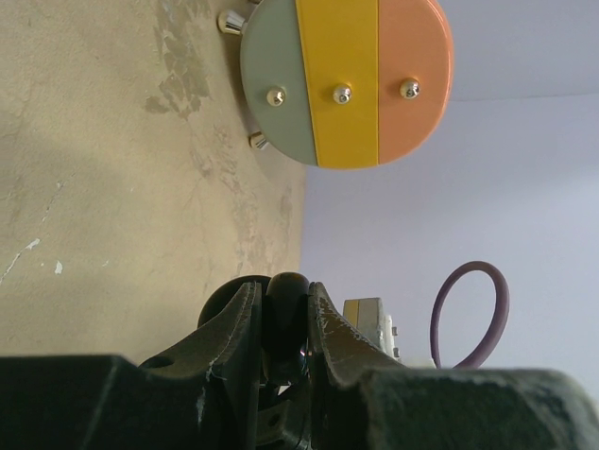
Tell me the distance between the camera and pixel (303, 326). Answer: 9.6 centimeters
Estimate how far from the lens pixel (82, 87) is. Answer: 22.9 centimeters
what is distance of pixel (169, 43) to the camera Answer: 32.0 centimeters
how far away is pixel (22, 315) from the camera in this shot Answer: 19.4 centimeters
